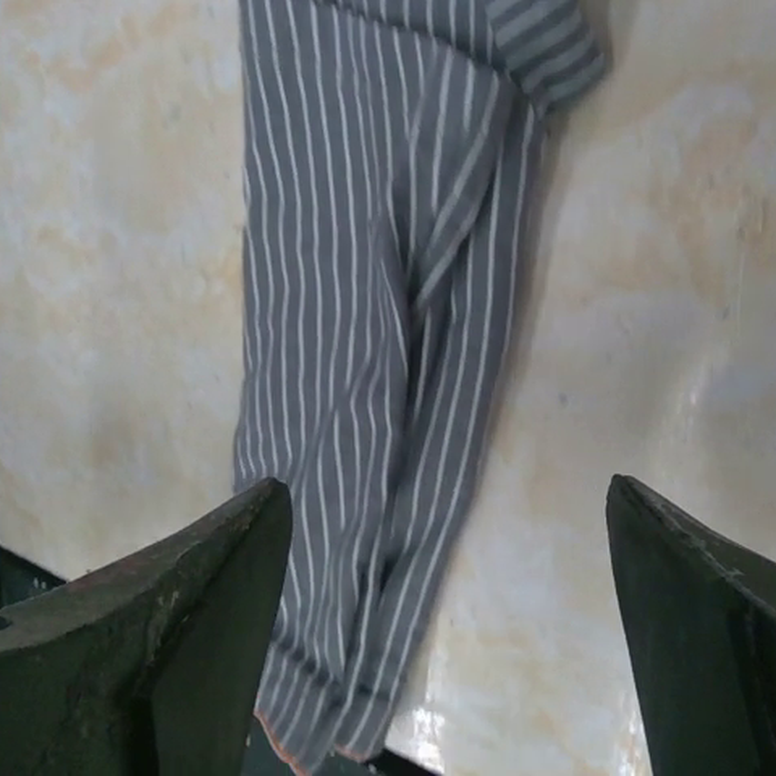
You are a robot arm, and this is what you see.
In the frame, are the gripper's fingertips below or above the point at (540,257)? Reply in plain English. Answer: The gripper's fingertips appear below the point at (540,257) in the frame.
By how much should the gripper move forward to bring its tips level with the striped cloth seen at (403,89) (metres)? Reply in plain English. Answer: Projected onto the approach axis, the distance from the fingertips to the striped cloth seen at (403,89) comes to 0.09 m.
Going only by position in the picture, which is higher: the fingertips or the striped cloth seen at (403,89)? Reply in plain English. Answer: In the picture, the striped cloth seen at (403,89) appears higher than the fingertips.
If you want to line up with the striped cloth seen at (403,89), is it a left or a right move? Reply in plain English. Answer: To grasp the striped cloth seen at (403,89), the jaws have to slide left.
